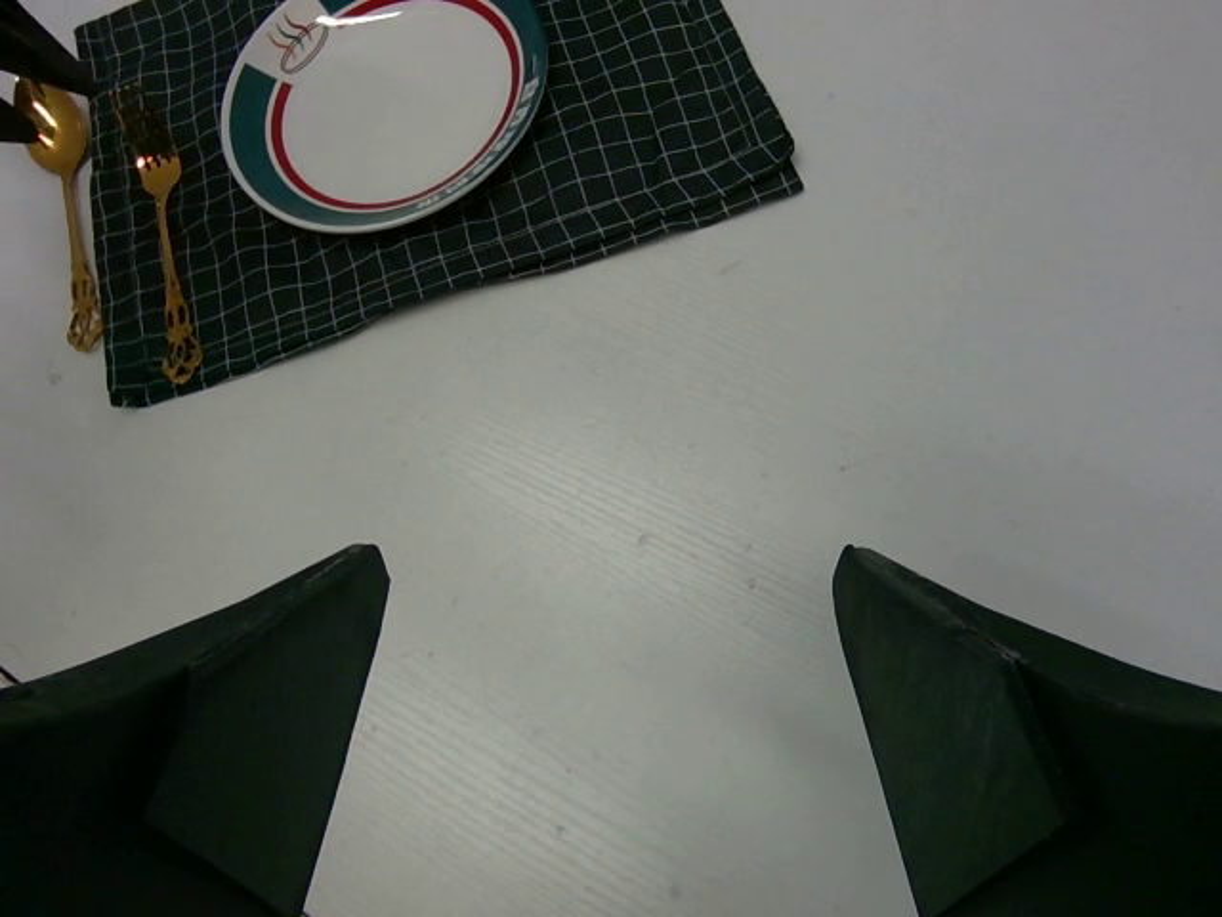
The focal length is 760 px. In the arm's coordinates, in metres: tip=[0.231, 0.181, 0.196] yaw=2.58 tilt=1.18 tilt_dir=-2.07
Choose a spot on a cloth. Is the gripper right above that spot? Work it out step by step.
Cloth: at (659, 134)
Where the gripper would land: (681, 640)
Error right in the image ≈ -0.002 m
Error up in the image ≈ 0.268 m
Image right, in the arm's axes = (cos(yaw), sin(yaw)) = (cos(2.58), sin(2.58)) = (-0.846, 0.533)
Image up, in the arm's axes = (-sin(yaw), cos(yaw)) = (-0.533, -0.846)
Move = error right × image right + error up × image up = -0.002 × (-0.846, 0.533) + 0.268 × (-0.533, -0.846) = (-0.141, -0.228) m
Goal = tip + move = (0.231, 0.181) + (-0.141, -0.228) = (0.090, -0.047) m
Length of the move = √((-0.141)² + (-0.228)²) = 0.268 m
Lined up (within 0.02 m)? 0.268 ≥ 0.02, so no
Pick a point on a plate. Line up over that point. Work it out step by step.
Plate: at (371, 109)
Where the gripper would land: (681, 640)
Error right in the image ≈ -0.173 m
Error up in the image ≈ 0.311 m
Image right, in the arm's axes = (cos(yaw), sin(yaw)) = (cos(2.58), sin(2.58)) = (-0.846, 0.533)
Image up, in the arm's axes = (-sin(yaw), cos(yaw)) = (-0.533, -0.846)
Move = error right × image right + error up × image up = -0.173 × (-0.846, 0.533) + 0.311 × (-0.533, -0.846) = (-0.019, -0.355) m
Goal = tip + move = (0.231, 0.181) + (-0.019, -0.355) = (0.212, -0.174) m
Length of the move = √((-0.019)² + (-0.355)²) = 0.356 m
Lined up before moving (within 0.02 m)? 0.356 ≥ 0.02, so no
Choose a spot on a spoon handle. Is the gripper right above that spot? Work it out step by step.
Spoon handle: at (86, 316)
Where the gripper would land: (681, 640)
Error right in the image ≈ -0.346 m
Error up in the image ≈ 0.192 m
Image right, in the arm's axes = (cos(yaw), sin(yaw)) = (cos(2.58), sin(2.58)) = (-0.846, 0.533)
Image up, in the arm's axes = (-sin(yaw), cos(yaw)) = (-0.533, -0.846)
Move = error right × image right + error up × image up = -0.346 × (-0.846, 0.533) + 0.192 × (-0.533, -0.846) = (0.190, -0.347) m
Goal = tip + move = (0.231, 0.181) + (0.190, -0.347) = (0.421, -0.166) m
Length of the move = √(0.190² + (-0.347)²) = 0.396 m
Lined up (within 0.02 m)? 0.396 ≥ 0.02, so no
